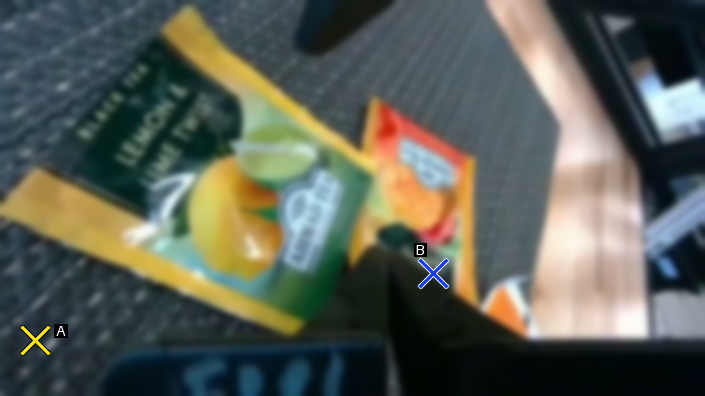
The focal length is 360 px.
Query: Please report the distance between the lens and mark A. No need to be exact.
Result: 65 mm
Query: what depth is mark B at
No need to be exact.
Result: 134 mm
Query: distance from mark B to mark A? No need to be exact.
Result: 112 mm
